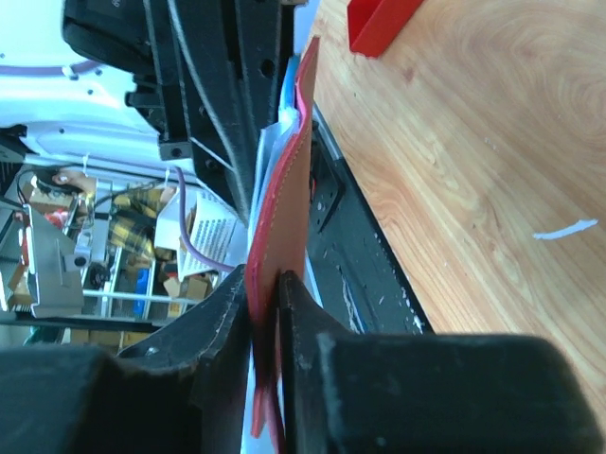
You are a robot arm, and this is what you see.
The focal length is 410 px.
Q: Sliding a ruler held flat across the picture from its top edge downward, which of the thin red leather at <276, 257> or the red block at <379, 18> does the ruler reach first?
A: The red block.
Q: In a depth map where nearer surfaces are rendered brighter, which of the thin red leather at <276, 257> or the red block at <379, 18> would appear brighter?
A: The thin red leather.
Q: As a shutter curtain closes across the frame starting from the right, which is hidden last, the thin red leather at <276, 257> or the red block at <379, 18>?
A: The thin red leather.
Q: If the arm drove the camera straight at either of the red block at <379, 18> or the thin red leather at <276, 257> at the same speed, which would leave more time to stop before impact?
A: The red block.
Q: Which arrow key, left or right, moves a cursor on this image from the red block at <379, 18> toward the thin red leather at <276, 257>?
A: Left.
